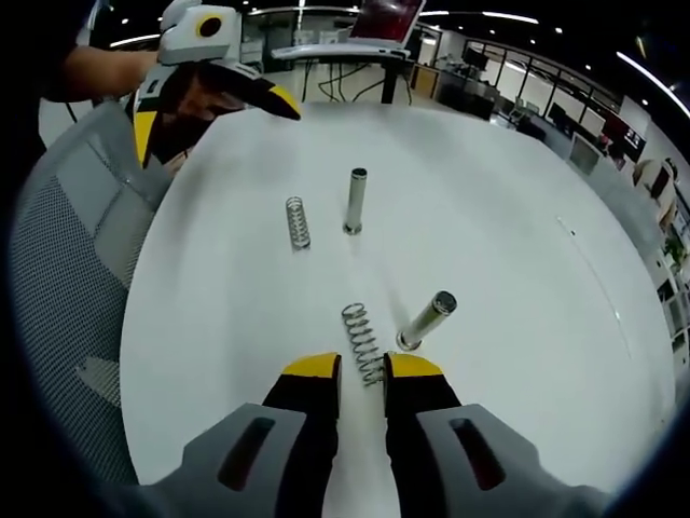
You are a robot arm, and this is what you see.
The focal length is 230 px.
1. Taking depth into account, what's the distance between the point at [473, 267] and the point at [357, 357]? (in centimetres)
Around 12.8cm
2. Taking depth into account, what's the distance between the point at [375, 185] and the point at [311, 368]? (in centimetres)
Around 20.3cm
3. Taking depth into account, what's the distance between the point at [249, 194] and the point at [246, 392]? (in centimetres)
Around 18.4cm
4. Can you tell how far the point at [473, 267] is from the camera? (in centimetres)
Around 18.3cm
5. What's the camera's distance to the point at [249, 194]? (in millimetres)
Around 213mm
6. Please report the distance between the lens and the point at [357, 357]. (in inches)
Around 5.1in
